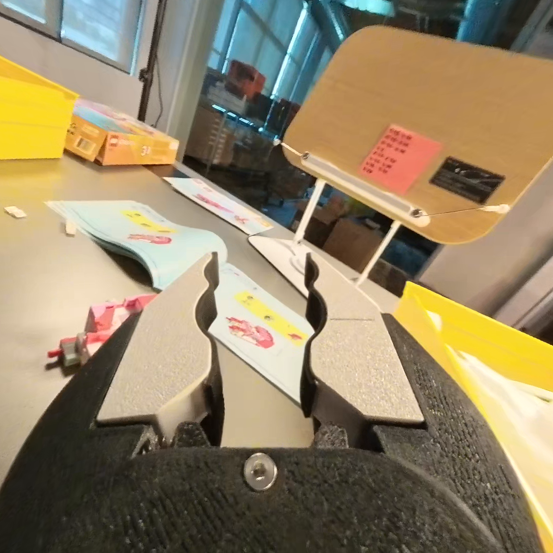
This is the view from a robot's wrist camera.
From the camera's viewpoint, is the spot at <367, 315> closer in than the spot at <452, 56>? Yes.
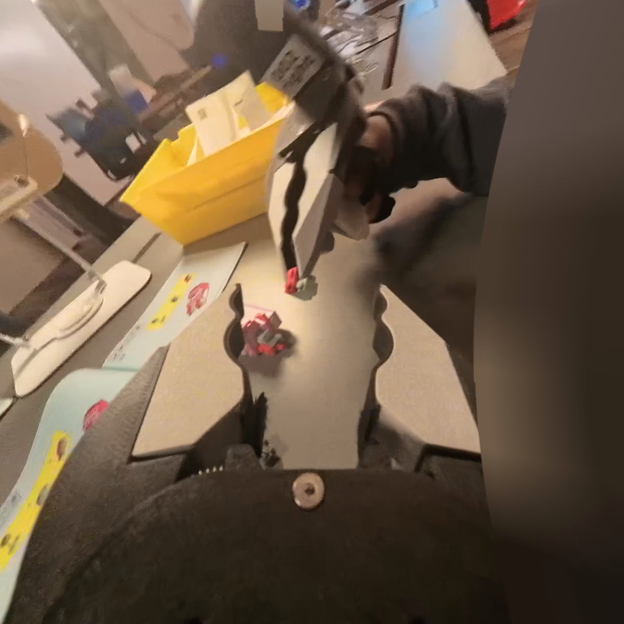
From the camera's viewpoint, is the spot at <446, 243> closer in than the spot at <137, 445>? No.
